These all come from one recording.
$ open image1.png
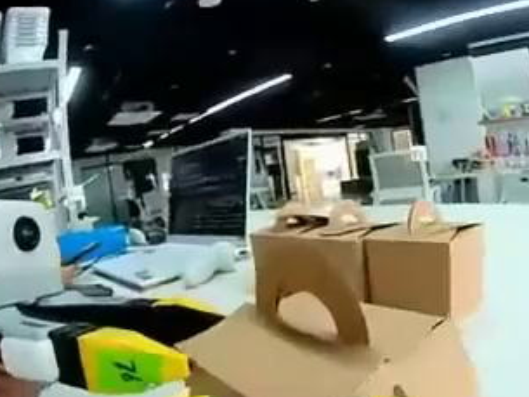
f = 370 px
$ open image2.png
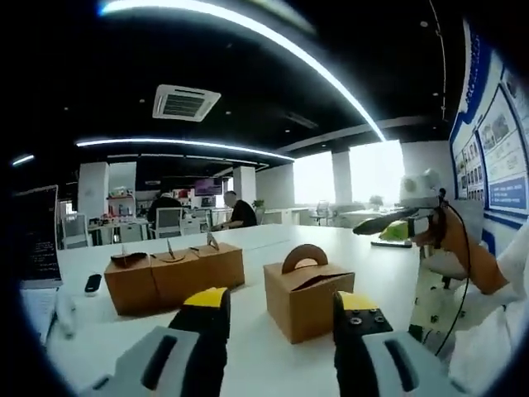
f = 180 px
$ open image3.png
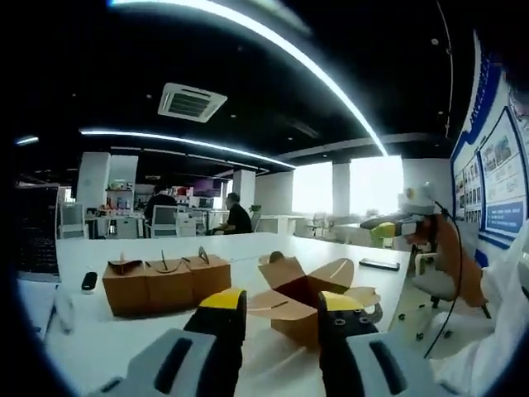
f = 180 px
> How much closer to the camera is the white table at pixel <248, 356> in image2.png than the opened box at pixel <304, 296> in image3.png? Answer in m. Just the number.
0.17
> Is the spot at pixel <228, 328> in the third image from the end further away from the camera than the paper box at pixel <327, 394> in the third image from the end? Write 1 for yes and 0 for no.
1
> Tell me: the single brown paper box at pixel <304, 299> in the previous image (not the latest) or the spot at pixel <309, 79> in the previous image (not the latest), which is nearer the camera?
single brown paper box at pixel <304, 299> in the previous image (not the latest)
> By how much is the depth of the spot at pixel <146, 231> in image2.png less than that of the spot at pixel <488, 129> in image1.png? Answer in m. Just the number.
0.98
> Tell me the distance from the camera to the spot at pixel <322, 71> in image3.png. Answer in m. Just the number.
1.41
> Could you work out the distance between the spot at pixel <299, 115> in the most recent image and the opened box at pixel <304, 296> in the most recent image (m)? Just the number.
3.35
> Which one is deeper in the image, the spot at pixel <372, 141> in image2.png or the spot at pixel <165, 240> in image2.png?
spot at pixel <372, 141> in image2.png
